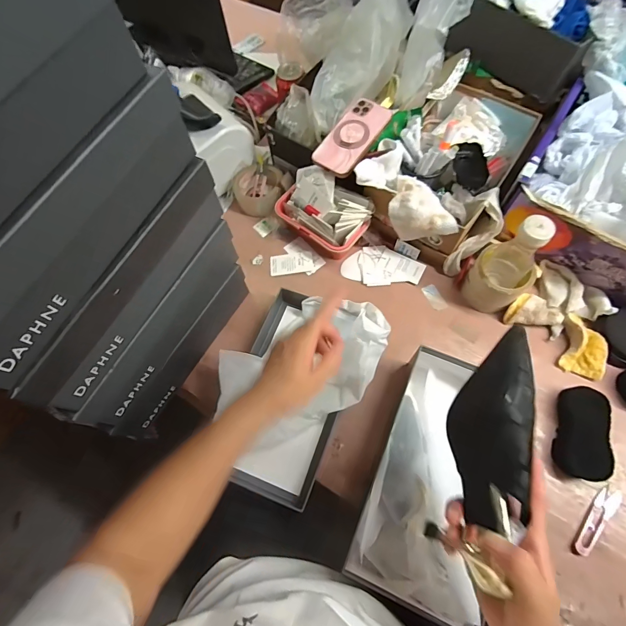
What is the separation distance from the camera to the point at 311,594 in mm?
377

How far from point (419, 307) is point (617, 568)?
42.6 cm

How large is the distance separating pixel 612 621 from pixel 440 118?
2.702 ft

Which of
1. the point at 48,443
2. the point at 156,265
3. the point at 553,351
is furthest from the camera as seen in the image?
the point at 48,443

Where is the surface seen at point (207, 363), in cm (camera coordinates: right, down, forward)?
(-18.2, 8.7, 61.8)

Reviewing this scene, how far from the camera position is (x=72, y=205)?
0.950 ft

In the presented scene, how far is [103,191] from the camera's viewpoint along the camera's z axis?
30.9 centimetres

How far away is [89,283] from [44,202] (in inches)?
3.43

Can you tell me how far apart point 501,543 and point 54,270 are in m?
0.431

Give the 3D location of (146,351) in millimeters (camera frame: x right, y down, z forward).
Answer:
(-214, 49, 460)

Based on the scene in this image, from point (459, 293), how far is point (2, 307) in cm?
61.1

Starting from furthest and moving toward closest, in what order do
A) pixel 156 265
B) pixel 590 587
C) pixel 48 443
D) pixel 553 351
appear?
1. pixel 48 443
2. pixel 553 351
3. pixel 590 587
4. pixel 156 265

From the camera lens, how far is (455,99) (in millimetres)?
715

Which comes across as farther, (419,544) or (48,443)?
(48,443)

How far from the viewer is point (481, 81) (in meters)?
0.675

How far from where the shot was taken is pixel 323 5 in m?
0.722

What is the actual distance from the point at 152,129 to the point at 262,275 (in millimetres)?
359

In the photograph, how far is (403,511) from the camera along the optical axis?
44.0 cm

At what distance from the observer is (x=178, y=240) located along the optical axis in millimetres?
422

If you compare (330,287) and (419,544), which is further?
(330,287)

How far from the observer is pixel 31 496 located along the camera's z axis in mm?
1117

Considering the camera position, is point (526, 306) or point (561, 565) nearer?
point (561, 565)

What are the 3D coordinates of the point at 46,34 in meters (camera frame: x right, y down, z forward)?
(-0.172, -0.180, 0.232)
